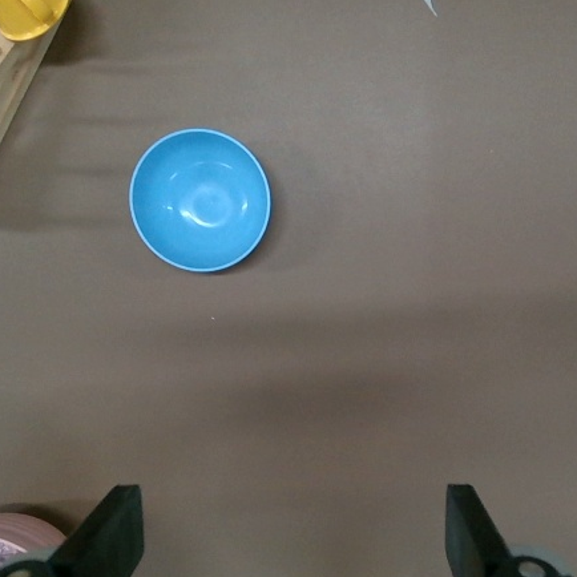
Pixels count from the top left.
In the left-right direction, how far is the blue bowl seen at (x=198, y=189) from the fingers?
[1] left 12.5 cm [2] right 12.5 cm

1

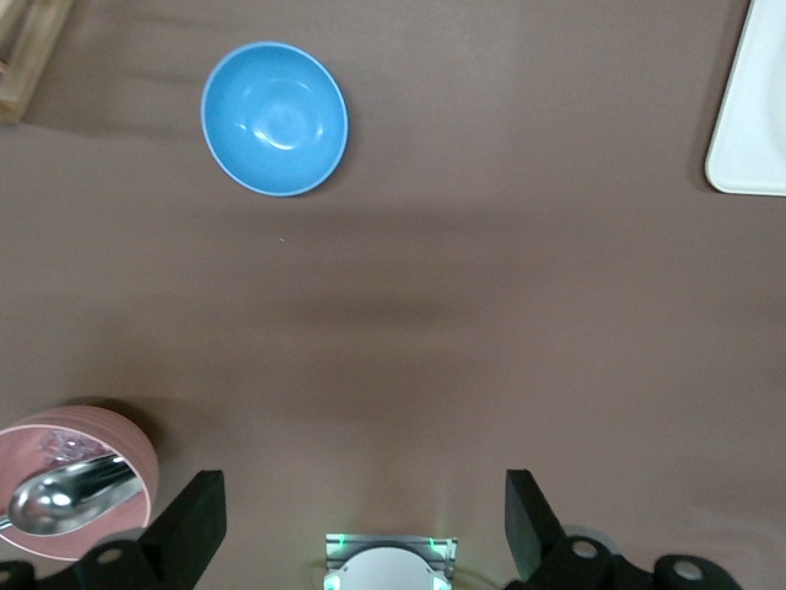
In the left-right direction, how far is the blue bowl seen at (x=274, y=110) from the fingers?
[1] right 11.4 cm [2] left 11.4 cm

2

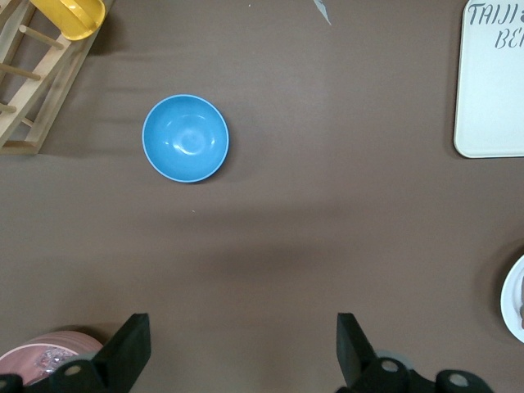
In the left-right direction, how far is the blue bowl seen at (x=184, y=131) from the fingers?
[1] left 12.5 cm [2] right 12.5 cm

1

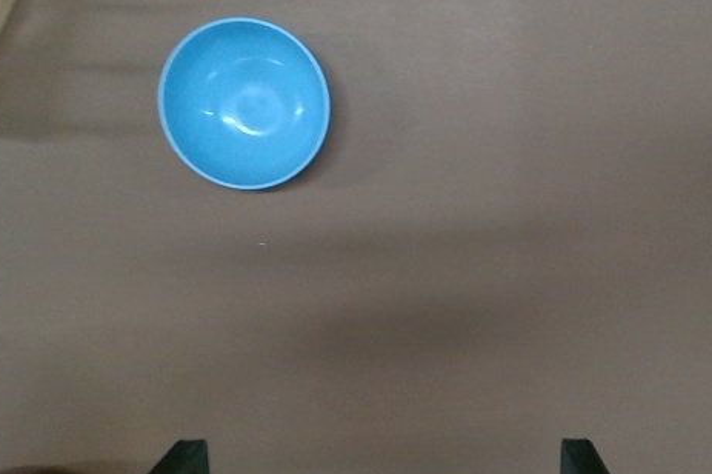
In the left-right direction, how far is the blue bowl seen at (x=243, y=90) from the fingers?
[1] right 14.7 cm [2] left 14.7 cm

2

